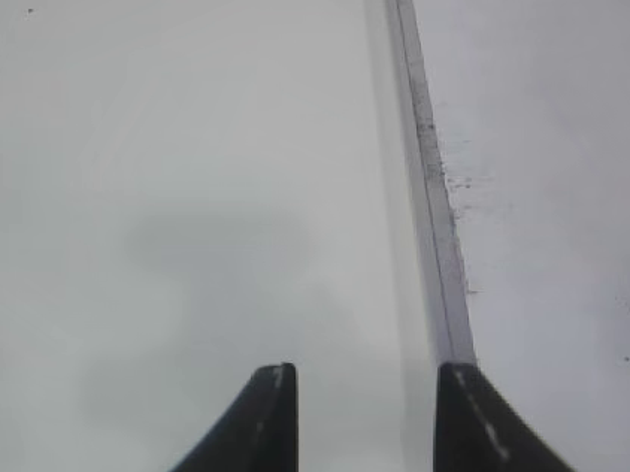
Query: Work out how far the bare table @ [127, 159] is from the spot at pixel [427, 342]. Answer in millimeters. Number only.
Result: 211
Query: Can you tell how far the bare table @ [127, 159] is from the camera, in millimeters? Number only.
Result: 437
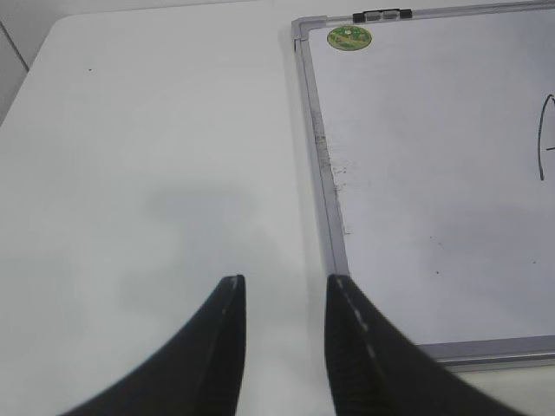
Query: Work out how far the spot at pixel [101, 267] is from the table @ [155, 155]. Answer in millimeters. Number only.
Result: 127
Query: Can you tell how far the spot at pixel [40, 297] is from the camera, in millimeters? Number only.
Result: 341
